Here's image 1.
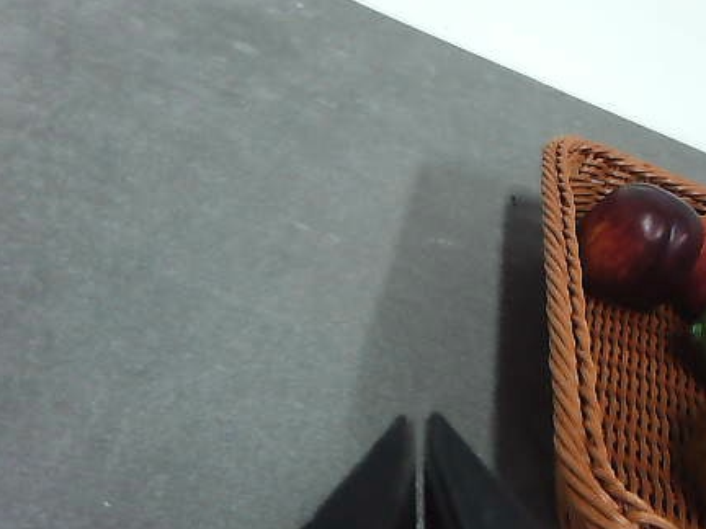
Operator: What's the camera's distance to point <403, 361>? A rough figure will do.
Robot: 31cm
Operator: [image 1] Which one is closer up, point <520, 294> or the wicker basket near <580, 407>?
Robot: the wicker basket near <580, 407>
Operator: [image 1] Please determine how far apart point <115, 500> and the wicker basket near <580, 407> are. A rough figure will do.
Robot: 14cm
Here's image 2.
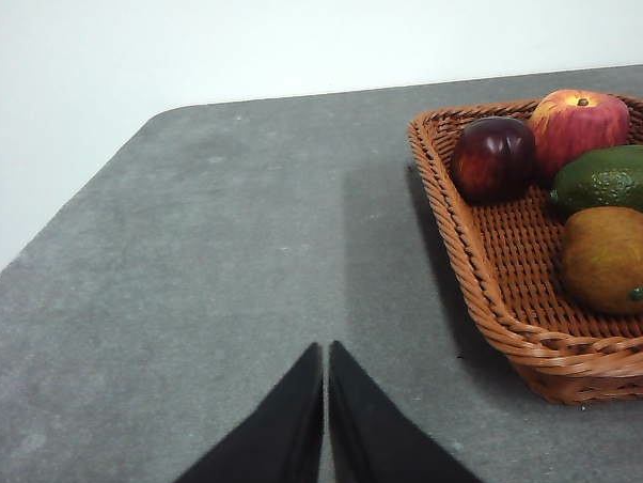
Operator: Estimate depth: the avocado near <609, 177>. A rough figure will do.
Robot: 31cm
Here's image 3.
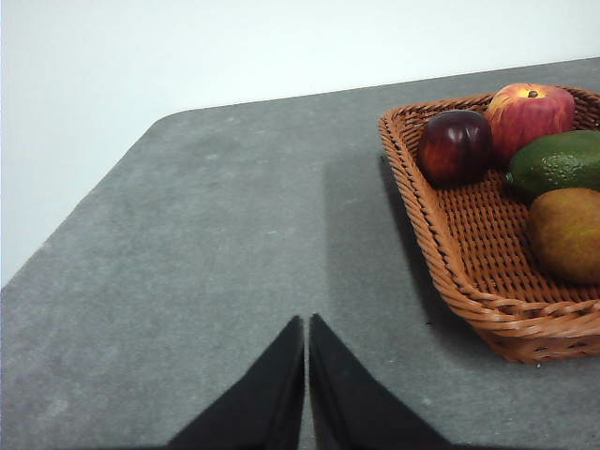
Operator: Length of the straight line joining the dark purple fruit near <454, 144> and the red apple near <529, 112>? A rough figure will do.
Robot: 6cm
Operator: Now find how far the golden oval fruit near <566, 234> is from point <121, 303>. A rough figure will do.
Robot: 30cm
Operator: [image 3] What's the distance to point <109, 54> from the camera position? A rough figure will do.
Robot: 67cm
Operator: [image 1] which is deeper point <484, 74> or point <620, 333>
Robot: point <484, 74>
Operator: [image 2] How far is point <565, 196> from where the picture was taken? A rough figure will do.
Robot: 32cm
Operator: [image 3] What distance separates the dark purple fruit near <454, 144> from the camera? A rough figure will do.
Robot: 34cm
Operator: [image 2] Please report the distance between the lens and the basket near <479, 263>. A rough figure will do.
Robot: 24cm
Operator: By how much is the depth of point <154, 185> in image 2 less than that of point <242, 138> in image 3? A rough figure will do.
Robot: 9cm
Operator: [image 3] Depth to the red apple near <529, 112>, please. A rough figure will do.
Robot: 34cm
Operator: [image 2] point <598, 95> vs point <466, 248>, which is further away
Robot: point <598, 95>
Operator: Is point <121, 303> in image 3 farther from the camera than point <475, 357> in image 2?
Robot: yes
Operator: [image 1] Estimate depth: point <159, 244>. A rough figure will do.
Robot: 32cm
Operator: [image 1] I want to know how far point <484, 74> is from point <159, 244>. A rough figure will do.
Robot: 43cm
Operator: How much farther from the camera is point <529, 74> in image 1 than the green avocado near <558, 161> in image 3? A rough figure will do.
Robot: 39cm
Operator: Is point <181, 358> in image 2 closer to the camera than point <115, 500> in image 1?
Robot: no
